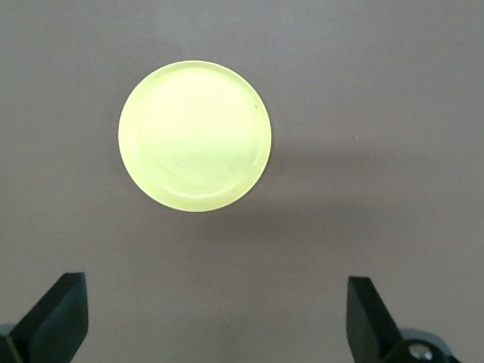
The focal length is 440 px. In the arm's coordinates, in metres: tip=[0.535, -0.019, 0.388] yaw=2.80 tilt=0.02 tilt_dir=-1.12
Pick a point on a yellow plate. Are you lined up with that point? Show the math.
Yellow plate: pixel (195, 136)
Where the gripper would land: (243, 140)
Error right in the image: about -0.061 m
Error up in the image: about 0.006 m
Image right, in the arm's axes = (cos(yaw), sin(yaw)) = (cos(2.80), sin(2.80)) = (-0.942, 0.335)
Image up, in the arm's axes = (-sin(yaw), cos(yaw)) = (-0.335, -0.942)
Move = error right * image right + error up * image up = -0.061 * (-0.942, 0.335) + 0.006 * (-0.335, -0.942) = (0.055, -0.026) m
Goal = tip + move = (0.535, -0.019) + (0.055, -0.026) = (0.590, -0.045) m
Length of the move = sqrt(0.055^2 + (-0.026)^2) = 0.061 m
Lined up (within 0.02 m)? 0.061 >= 0.02, so no
